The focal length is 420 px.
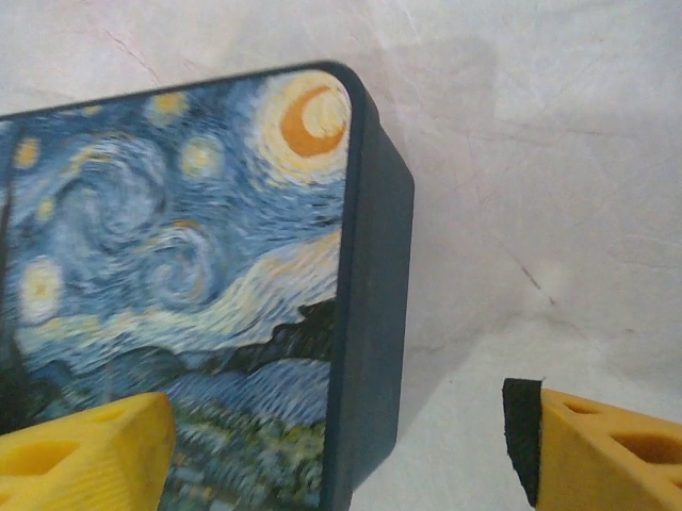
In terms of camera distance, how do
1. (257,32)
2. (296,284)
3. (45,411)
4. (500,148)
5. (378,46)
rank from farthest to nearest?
(257,32) > (378,46) > (500,148) > (45,411) > (296,284)

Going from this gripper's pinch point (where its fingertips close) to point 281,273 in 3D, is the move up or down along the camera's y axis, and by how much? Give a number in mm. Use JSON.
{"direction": "up", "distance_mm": 31}

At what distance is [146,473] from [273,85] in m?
0.10

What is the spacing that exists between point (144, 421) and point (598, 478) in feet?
0.26

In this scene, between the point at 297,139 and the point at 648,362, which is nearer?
the point at 297,139

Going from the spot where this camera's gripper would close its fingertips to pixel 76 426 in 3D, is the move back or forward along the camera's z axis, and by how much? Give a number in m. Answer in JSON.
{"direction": "back", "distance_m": 0.018}

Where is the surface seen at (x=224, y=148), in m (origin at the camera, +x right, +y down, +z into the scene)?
(-0.033, -0.032, 0.123)

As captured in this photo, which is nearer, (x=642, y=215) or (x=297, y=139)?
(x=297, y=139)

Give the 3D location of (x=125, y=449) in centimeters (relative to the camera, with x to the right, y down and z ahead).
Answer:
(-3.8, 3.4, 7.4)

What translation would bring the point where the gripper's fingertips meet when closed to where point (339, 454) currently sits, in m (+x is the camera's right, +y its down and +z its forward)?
(-0.001, 0.011, 0.004)

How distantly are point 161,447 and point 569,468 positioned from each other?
0.08m

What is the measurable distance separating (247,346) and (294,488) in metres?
0.04

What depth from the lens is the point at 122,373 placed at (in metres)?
0.12

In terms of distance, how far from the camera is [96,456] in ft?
0.22

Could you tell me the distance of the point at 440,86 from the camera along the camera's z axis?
0.590 feet

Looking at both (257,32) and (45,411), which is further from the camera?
(257,32)

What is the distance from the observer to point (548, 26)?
16.6 centimetres

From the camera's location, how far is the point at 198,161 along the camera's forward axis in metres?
0.13

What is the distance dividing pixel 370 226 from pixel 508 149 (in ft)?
0.28

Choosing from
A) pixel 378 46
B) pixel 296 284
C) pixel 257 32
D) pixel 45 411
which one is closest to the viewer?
pixel 296 284

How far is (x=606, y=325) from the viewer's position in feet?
0.47

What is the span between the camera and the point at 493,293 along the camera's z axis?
6.25 inches

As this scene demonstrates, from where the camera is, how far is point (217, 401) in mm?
110

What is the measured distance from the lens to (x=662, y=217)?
14.2cm

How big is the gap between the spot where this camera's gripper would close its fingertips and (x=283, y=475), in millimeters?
24

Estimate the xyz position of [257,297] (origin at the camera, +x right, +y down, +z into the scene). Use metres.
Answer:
(-0.021, 0.011, 0.111)

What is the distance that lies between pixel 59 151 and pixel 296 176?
99mm
